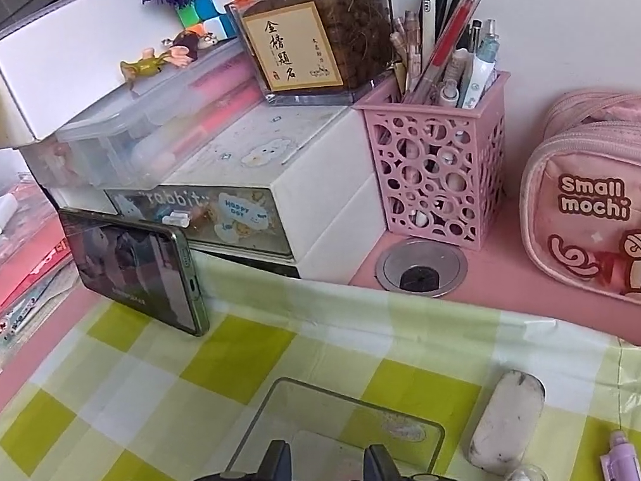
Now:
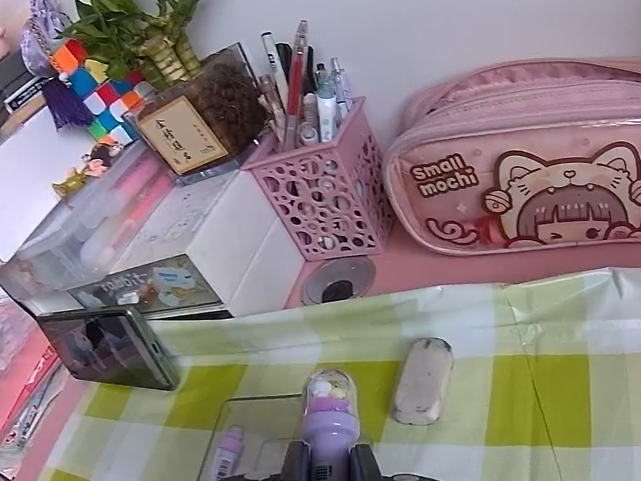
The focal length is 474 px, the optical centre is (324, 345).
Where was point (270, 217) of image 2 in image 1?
[365, 171]
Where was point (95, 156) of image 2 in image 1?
[180, 43]
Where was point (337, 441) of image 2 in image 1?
out of view
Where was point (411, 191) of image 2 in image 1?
[545, 198]
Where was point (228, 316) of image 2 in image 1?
[295, 275]
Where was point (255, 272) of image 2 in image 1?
[336, 230]
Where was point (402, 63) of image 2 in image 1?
[566, 54]
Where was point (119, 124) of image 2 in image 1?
[218, 15]
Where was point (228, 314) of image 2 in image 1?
[295, 272]
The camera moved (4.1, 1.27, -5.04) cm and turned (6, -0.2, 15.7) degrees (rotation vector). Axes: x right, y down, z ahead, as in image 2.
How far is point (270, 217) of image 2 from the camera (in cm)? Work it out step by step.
Match in image 1: (365, 171)
Lens distortion: too large to triangulate
Depth ≈ 33.8 cm
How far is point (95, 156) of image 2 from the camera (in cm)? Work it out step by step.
Match in image 1: (180, 43)
Lens distortion: too large to triangulate
Depth ≈ 30.2 cm
